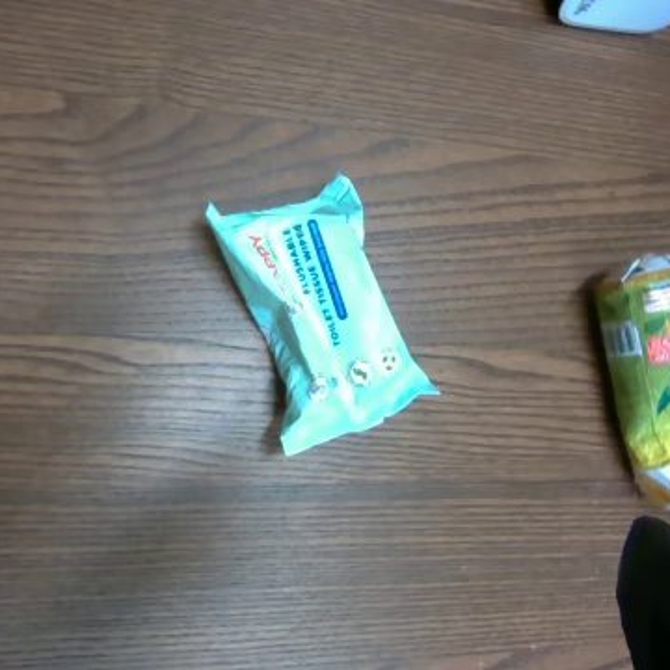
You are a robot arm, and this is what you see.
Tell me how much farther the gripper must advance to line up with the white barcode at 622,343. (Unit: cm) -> 22.4
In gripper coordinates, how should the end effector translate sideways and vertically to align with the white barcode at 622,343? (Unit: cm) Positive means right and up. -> (18.1, -7.6)
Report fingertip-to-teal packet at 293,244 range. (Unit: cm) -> 20.6
